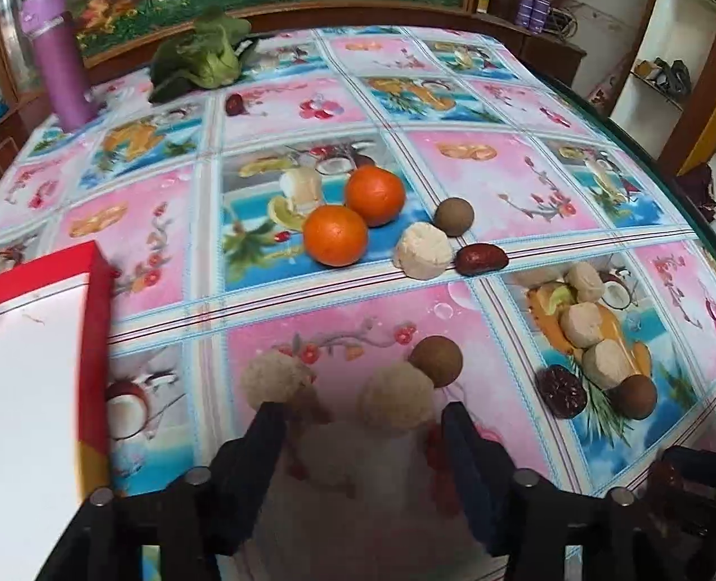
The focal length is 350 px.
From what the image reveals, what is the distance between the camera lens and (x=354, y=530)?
10.6 centimetres

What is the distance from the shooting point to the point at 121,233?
0.19 m

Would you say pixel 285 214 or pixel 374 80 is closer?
pixel 285 214

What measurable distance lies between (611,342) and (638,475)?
0.07 m

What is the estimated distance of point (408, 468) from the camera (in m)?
0.12

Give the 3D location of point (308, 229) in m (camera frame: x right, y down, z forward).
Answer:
(-0.023, -0.029, 0.162)

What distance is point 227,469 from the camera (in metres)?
0.07

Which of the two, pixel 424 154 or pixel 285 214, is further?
pixel 424 154

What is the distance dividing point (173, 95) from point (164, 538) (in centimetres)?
42.2

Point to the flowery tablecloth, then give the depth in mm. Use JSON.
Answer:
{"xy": [505, 139], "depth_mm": 277}

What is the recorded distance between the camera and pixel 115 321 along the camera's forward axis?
6.01 inches

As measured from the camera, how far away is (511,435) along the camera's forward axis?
130 millimetres

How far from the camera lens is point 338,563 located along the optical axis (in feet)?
0.32

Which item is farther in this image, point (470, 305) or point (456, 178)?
point (456, 178)

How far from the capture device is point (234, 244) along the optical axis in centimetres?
18.5

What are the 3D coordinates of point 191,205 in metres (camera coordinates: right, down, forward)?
(-0.109, -0.058, 0.205)

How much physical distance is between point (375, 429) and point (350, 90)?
320 mm

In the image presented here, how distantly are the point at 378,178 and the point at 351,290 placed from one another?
0.203ft
